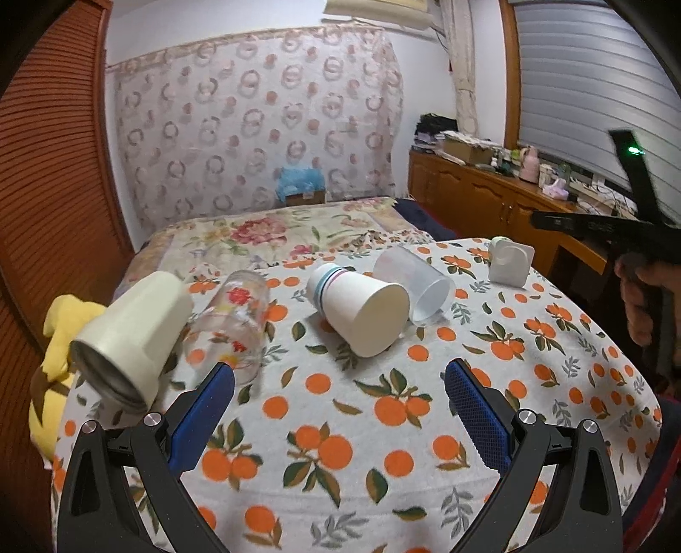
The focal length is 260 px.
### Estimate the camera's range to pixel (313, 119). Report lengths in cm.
171.9cm

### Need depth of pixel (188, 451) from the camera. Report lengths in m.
0.062m

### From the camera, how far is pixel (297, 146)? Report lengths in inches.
71.6in

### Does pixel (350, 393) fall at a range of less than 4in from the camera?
no

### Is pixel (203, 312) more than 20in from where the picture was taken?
no

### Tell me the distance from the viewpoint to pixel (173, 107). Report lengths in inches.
51.0in

